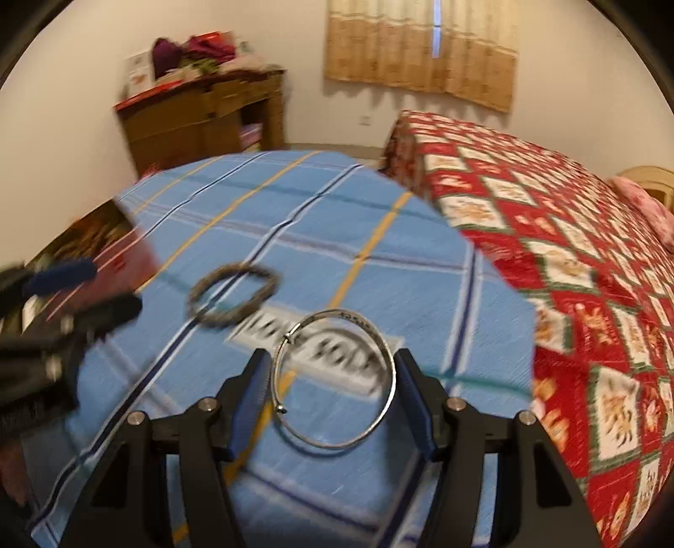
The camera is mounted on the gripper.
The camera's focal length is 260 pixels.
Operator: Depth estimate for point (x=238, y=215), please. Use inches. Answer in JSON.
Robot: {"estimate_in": 9.5}
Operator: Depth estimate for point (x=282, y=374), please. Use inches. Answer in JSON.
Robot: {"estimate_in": 5.2}
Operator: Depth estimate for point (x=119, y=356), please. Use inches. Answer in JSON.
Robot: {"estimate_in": 5.3}
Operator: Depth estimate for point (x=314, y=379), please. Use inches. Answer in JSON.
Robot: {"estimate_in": 5.1}
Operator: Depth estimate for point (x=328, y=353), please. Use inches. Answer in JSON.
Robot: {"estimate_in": 5.5}
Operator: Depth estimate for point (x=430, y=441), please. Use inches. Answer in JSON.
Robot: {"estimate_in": 2.5}
